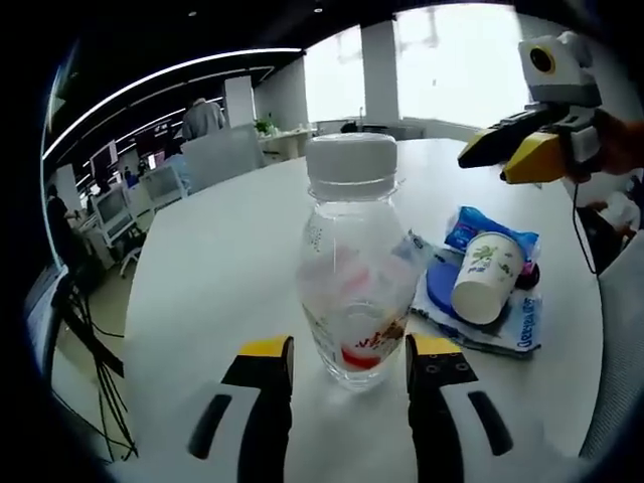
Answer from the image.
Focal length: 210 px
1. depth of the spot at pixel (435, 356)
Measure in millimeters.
About 82 mm.
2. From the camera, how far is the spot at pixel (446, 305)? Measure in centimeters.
About 19.8 cm.
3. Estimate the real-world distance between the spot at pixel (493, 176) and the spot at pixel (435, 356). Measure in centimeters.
About 84.2 cm.
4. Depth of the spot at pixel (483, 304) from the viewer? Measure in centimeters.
About 15.3 cm.
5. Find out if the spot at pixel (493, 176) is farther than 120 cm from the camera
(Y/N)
N.
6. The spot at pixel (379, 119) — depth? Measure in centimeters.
About 274.8 cm.
